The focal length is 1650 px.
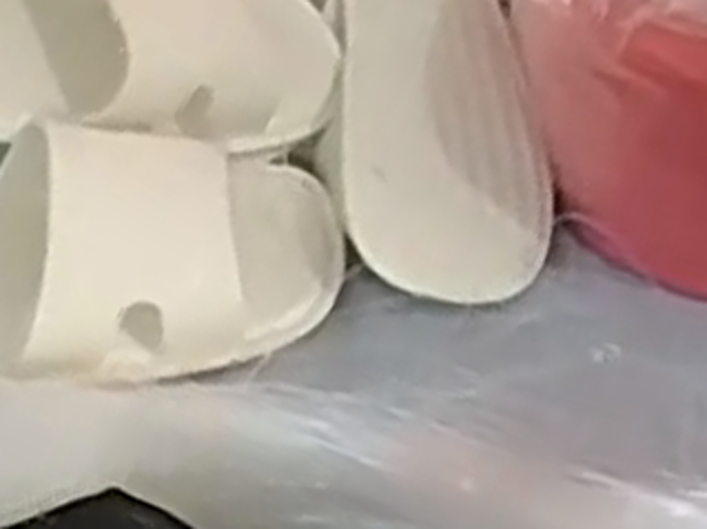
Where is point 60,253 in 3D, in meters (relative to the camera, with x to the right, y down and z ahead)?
(-0.123, -0.005, 0.705)

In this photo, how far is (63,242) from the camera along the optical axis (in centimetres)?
70.7

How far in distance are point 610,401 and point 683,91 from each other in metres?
0.13

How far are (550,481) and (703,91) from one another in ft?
0.62

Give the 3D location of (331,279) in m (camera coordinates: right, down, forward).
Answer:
(-0.010, 0.007, 0.734)

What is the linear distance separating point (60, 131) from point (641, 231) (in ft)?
0.85

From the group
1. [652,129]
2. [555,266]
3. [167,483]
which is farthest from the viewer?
[555,266]

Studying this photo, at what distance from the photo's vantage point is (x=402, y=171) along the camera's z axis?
2.540 ft

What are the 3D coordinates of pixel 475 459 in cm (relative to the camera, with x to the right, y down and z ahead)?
(4.4, 7.0, 59.6)

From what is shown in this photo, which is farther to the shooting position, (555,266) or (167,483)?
(555,266)

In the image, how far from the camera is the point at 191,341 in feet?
2.35

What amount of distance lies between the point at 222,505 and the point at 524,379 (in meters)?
0.13

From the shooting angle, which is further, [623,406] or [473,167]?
[473,167]

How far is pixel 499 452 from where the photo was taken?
1.960 ft

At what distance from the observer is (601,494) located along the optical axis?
1.868 ft

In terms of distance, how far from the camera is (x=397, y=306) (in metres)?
0.71

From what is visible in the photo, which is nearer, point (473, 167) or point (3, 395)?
point (3, 395)

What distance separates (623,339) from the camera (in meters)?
0.71

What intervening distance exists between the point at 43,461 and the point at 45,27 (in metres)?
0.23

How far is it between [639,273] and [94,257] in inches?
9.61

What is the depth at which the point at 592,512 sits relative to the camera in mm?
566

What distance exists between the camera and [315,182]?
779mm

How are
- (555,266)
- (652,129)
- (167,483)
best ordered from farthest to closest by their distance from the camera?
1. (555,266)
2. (652,129)
3. (167,483)
